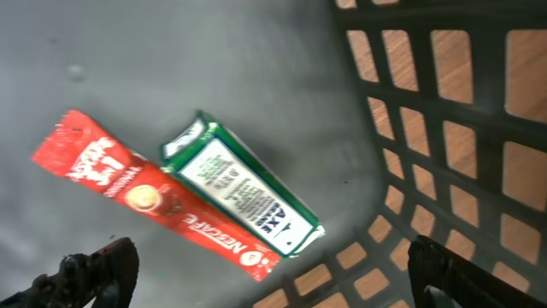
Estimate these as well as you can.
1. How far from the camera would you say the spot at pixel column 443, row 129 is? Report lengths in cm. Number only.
11.0
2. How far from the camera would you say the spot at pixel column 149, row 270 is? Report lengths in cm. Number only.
17.8
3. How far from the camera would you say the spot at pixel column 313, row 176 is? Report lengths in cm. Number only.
18.3
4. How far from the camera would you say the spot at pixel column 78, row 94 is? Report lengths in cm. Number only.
12.7
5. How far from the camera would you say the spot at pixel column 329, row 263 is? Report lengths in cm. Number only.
19.7
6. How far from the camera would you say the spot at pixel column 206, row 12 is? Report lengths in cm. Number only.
12.5
